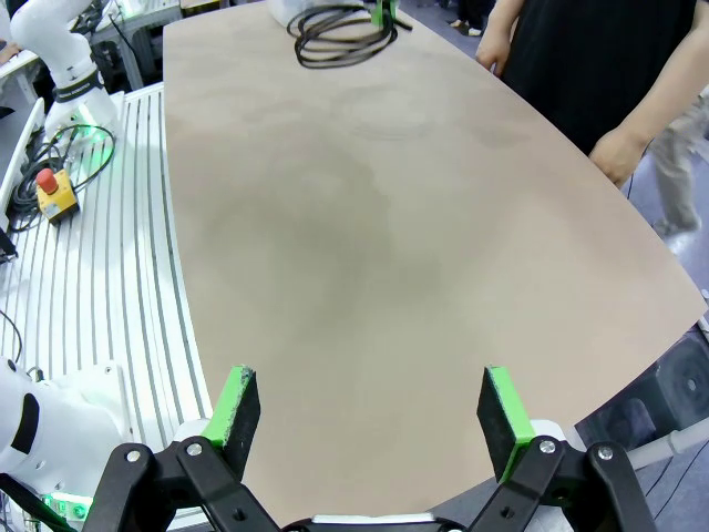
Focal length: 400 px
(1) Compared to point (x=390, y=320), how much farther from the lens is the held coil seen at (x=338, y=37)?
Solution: 37.3 centimeters
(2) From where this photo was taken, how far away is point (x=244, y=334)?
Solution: 36.9 centimeters
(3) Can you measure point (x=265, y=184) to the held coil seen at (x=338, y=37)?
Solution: 48.6 centimeters
